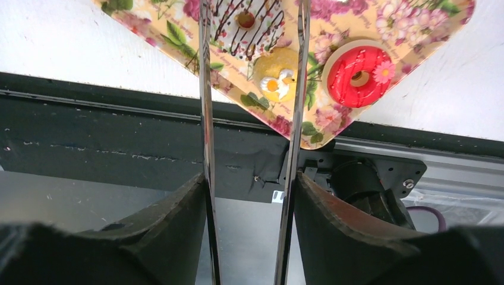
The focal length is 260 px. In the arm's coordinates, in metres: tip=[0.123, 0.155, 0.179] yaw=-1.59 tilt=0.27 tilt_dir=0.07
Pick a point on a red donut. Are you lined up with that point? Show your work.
Red donut: pixel (366, 59)
Going straight down, the gripper lands at: (254, 83)
Offset right in the image ≈ 0.103 m
Offset up in the image ≈ 0.030 m
Image right, in the arm's axes = (cos(yaw), sin(yaw)) = (cos(-1.59), sin(-1.59)) = (-0.019, -1.000)
Image up, in the arm's axes = (-sin(yaw), cos(yaw)) = (1.000, -0.019)
Move = offset right * image right + offset up * image up = 0.103 * (-0.019, -1.000) + 0.030 * (1.000, -0.019) = (0.028, -0.104) m
Goal = tip + move = (0.123, 0.155) + (0.028, -0.104) = (0.151, 0.051) m
Length of the move = sqrt(0.028^2 + (-0.104)^2) = 0.108 m
Lined up (within 0.02 m)? 0.108 >= 0.02, so no
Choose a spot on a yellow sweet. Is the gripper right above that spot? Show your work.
Yellow sweet: pixel (275, 66)
Going straight down, the gripper lands at: (254, 83)
Offset right in the image ≈ 0.021 m
Offset up in the image ≈ 0.020 m
Image right, in the arm's axes = (cos(yaw), sin(yaw)) = (cos(-1.59), sin(-1.59)) = (-0.019, -1.000)
Image up, in the arm's axes = (-sin(yaw), cos(yaw)) = (1.000, -0.019)
Move = offset right * image right + offset up * image up = 0.021 * (-0.019, -1.000) + 0.020 * (1.000, -0.019) = (0.020, -0.021) m
Goal = tip + move = (0.123, 0.155) + (0.020, -0.021) = (0.143, 0.134) m
Length of the move = sqrt(0.020^2 + (-0.021)^2) = 0.029 m
Lined up (within 0.02 m)? 0.029 >= 0.02, so no
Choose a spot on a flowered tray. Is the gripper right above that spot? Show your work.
Flowered tray: pixel (412, 25)
Going straight down, the gripper lands at: (254, 83)
Offset right in the image ≈ 0.152 m
Offset up in the image ≈ 0.054 m
Image right, in the arm's axes = (cos(yaw), sin(yaw)) = (cos(-1.59), sin(-1.59)) = (-0.019, -1.000)
Image up, in the arm's axes = (-sin(yaw), cos(yaw)) = (1.000, -0.019)
Move = offset right * image right + offset up * image up = 0.152 * (-0.019, -1.000) + 0.054 * (1.000, -0.019) = (0.051, -0.153) m
Goal = tip + move = (0.123, 0.155) + (0.051, -0.153) = (0.174, 0.002) m
Length of the move = sqrt(0.051^2 + (-0.153)^2) = 0.161 m
Lined up (within 0.02 m)? 0.161 >= 0.02, so no
